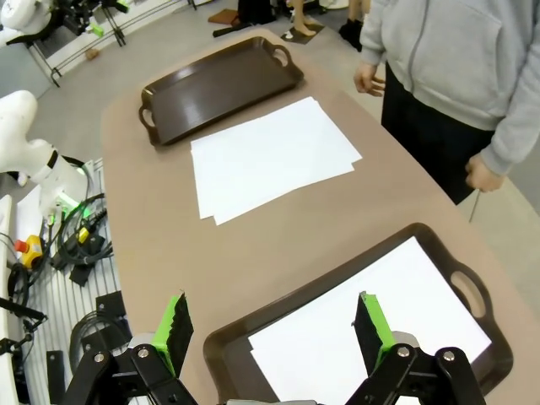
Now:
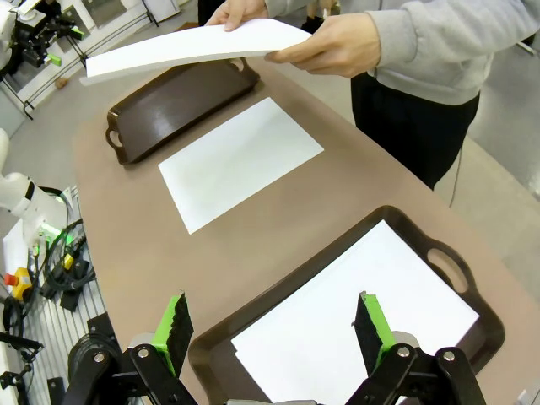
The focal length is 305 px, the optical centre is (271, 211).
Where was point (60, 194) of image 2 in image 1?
[82, 166]
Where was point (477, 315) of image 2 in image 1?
[490, 342]
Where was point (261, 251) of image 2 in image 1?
[289, 252]
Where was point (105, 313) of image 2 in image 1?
[116, 292]
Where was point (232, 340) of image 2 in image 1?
[249, 337]
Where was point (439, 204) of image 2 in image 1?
[467, 228]
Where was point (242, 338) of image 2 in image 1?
[260, 337]
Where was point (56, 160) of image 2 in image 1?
[79, 131]
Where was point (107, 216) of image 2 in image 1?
[132, 195]
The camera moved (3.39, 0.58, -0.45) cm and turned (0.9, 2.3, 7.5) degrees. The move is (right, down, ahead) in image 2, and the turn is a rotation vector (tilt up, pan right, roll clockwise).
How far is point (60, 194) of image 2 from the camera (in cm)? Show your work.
Same point in image 1: (82, 166)
Lens distortion: too large to triangulate
Depth by eye ≈ 89.3 cm
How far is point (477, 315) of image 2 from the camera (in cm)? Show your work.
Same point in image 1: (490, 342)
Lens distortion: too large to triangulate
Depth by eye ≈ 35.5 cm
